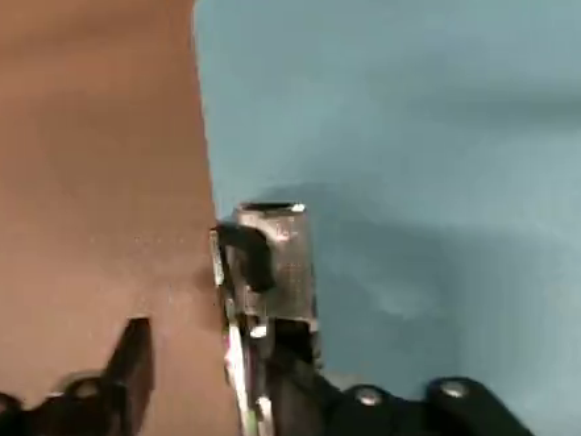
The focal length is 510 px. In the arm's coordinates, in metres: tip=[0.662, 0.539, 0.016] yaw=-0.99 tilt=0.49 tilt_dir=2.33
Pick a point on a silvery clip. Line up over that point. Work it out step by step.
Silvery clip: at (273, 239)
Where the gripper would land: (229, 319)
Error right in the picture ≈ 0.022 m
Error up in the picture ≈ 0.035 m
Picture right, in the arm's axes = (cos(yaw), sin(yaw)) = (cos(-0.99), sin(-0.99)) = (0.549, -0.836)
Picture up, in the arm's axes = (-sin(yaw), cos(yaw)) = (0.836, 0.549)
Move = error right × picture right + error up × picture up = 0.022 × (0.549, -0.836) + 0.035 × (0.836, 0.549) = (0.041, 0.001) m
New position = tip + move = (0.662, 0.539) + (0.041, 0.001) = (0.703, 0.540) m
Distance to move = √(0.041² + 0.001²) = 0.041 m
Lined up before the move (within 0.02 m)? 0.041 ≥ 0.02, so no
